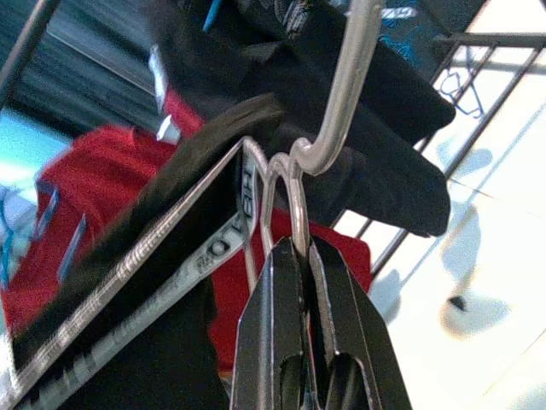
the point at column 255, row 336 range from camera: 0.07m
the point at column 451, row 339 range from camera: 0.77m
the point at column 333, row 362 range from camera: 0.07m
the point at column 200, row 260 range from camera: 0.19m
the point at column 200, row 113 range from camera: 0.41m
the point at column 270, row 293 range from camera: 0.08m
